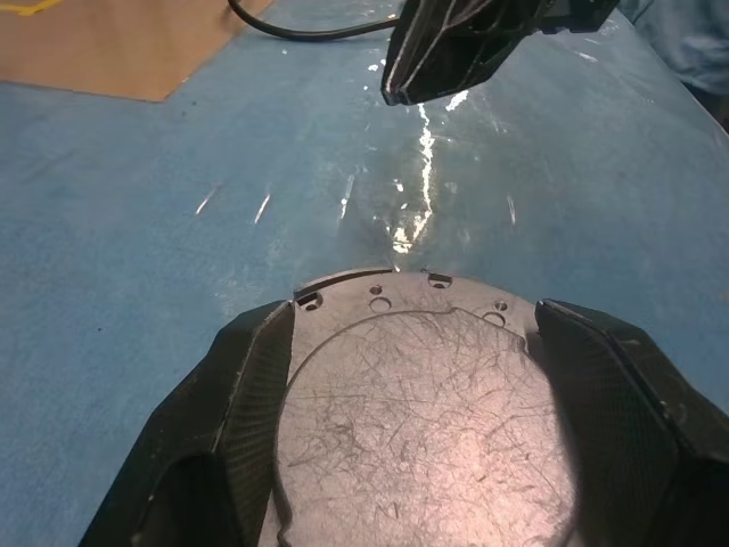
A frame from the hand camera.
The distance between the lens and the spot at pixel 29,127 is 20.9 centimetres.
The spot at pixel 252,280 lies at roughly 15.3 centimetres from the camera.
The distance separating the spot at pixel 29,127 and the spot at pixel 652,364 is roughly 26.2 centimetres.
